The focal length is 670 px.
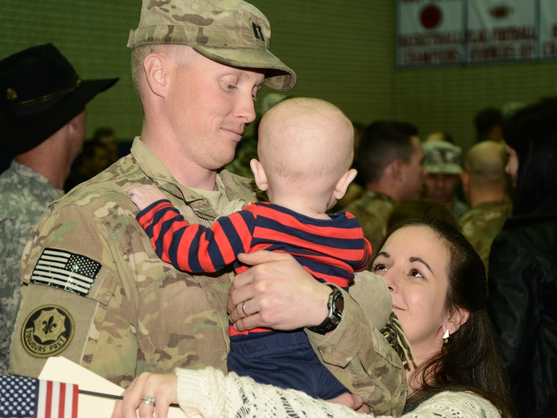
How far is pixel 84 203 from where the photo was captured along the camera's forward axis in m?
1.53

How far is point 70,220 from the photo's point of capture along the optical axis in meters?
1.51

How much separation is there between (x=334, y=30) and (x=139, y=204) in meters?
9.35

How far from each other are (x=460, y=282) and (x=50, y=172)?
6.87ft

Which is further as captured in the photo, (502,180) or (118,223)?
(502,180)

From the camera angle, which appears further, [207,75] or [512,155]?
[512,155]

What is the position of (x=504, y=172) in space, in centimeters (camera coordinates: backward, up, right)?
(-445, 24, 150)

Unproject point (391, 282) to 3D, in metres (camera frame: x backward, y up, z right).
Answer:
(-2.32, -0.25, 0.39)

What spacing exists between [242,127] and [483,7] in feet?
30.6

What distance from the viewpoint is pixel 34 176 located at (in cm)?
329

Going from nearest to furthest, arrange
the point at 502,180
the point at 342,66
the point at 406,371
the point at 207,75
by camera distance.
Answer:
the point at 207,75 < the point at 406,371 < the point at 502,180 < the point at 342,66

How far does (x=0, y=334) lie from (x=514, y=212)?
2.46m

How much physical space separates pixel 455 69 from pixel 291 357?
9933mm

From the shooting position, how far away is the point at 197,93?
174 cm

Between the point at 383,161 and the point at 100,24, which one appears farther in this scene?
the point at 100,24

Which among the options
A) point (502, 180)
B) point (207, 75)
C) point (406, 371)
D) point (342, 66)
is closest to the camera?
point (207, 75)

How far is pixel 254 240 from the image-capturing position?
1569 millimetres

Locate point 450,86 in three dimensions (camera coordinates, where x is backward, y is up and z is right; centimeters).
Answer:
(-1087, 198, 278)

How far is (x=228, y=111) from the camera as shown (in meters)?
1.76

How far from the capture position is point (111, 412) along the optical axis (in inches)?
53.3

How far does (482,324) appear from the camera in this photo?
94.7 inches

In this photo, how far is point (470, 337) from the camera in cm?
239

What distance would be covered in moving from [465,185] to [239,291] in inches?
140
